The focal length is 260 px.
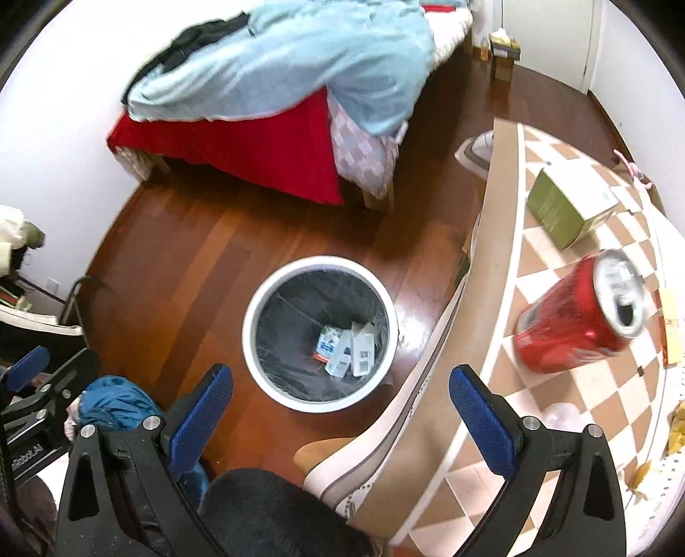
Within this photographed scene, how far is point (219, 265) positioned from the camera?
2.703 ft

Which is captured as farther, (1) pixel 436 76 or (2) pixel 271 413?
(1) pixel 436 76

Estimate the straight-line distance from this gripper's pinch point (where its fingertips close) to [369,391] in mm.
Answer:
242

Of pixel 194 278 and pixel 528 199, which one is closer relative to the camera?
pixel 528 199

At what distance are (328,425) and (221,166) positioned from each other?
88.7 cm

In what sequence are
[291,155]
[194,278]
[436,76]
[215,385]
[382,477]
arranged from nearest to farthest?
[215,385] → [382,477] → [291,155] → [194,278] → [436,76]

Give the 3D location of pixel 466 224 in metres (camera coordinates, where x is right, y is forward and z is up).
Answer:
(0.371, 0.706, 0.199)

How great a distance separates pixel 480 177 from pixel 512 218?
28.8 centimetres

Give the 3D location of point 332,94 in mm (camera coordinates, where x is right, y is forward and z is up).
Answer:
(-15, 399, 373)

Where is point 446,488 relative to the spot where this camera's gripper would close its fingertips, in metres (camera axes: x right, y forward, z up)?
(0.080, 0.020, -0.115)

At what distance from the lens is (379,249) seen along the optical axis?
728 mm

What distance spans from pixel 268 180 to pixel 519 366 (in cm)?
79.1

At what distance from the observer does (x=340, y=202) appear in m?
0.686

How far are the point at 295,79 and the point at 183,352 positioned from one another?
0.809m

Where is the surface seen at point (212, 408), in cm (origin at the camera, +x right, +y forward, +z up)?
(-4.9, 8.5, -4.5)

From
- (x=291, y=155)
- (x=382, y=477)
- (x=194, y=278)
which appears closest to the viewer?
(x=382, y=477)

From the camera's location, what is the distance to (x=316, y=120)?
0.470 metres

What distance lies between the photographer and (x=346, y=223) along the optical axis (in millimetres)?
782

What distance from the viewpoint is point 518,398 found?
16.4 cm

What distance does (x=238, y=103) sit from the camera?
1.501ft

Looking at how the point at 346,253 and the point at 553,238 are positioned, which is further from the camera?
the point at 346,253

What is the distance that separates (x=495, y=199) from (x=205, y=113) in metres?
0.722

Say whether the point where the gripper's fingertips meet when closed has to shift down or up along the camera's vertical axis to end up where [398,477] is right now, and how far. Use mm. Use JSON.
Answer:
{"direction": "down", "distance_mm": 105}

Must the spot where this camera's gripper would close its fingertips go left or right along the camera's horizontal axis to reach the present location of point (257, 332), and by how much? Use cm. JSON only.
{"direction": "left", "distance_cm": 14.2}

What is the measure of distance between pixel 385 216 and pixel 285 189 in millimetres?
310

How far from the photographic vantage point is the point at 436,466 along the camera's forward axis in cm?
15.9

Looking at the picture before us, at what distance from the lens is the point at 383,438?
22.5cm
